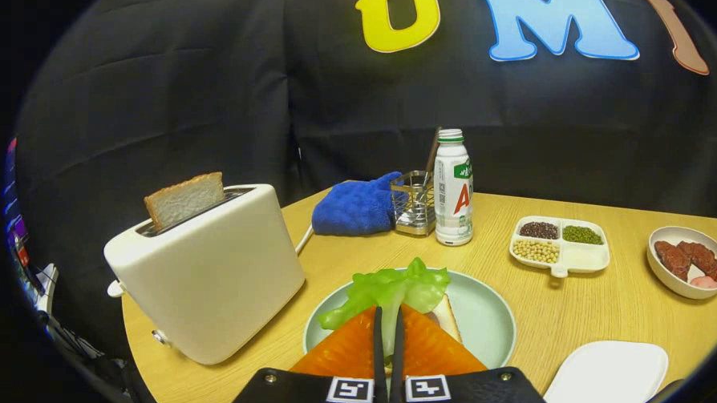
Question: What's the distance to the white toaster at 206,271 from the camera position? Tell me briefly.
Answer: 21.3 centimeters or so.

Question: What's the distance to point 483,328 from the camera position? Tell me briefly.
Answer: 21.4 centimeters or so.

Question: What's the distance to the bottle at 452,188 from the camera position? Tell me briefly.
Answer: 37.5 centimeters or so.

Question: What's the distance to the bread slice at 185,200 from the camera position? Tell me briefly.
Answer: 25.4 centimeters or so.

